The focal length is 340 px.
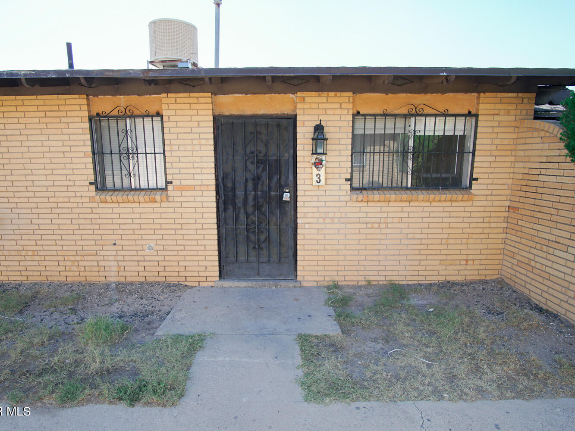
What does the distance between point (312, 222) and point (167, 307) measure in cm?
214

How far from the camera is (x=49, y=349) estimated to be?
10.5 ft

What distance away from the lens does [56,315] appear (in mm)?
3921

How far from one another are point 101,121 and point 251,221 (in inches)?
96.7

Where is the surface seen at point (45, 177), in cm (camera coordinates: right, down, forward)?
(-327, -52, 453)

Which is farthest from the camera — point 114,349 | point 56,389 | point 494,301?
point 494,301

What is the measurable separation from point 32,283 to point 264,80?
4.29m

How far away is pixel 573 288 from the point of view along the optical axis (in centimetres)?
364

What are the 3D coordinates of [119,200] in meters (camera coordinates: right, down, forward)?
(-2.26, -0.20, 4.51)

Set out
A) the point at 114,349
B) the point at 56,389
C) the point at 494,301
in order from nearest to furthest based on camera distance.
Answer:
the point at 56,389 → the point at 114,349 → the point at 494,301

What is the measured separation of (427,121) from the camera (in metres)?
4.60

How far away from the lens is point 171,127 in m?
4.39

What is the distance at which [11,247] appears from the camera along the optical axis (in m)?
4.69

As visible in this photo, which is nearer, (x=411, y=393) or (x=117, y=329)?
(x=411, y=393)

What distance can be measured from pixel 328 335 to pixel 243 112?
296cm

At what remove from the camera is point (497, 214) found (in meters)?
4.66

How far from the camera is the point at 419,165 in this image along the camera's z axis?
469cm

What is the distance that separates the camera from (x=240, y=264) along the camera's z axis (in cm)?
479

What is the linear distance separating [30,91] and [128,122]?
1259mm

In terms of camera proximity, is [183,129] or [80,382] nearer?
[80,382]

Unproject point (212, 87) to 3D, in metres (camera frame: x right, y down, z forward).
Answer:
(-0.96, -1.65, 4.33)

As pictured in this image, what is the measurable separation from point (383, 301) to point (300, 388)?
187 centimetres
